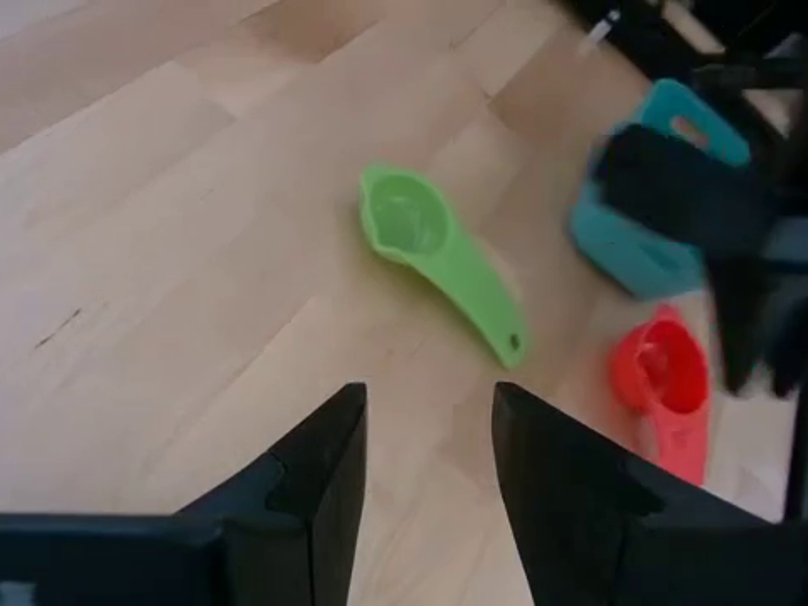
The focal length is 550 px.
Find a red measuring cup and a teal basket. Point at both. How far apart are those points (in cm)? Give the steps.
Red measuring cup: at (659, 356), depth ≈ 34.6 cm
Teal basket: at (650, 263), depth ≈ 34.1 cm
Offset in the image plane ≈ 5.9 cm
Depth offset = 34.6 − 34.1 = 0.5 cm
Distance = √(offset in the image plane² + depth offset²) = √(5.9² + 0.5²) = 5.9 cm
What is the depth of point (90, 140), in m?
0.254
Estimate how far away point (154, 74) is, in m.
0.283
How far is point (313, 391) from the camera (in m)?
0.254
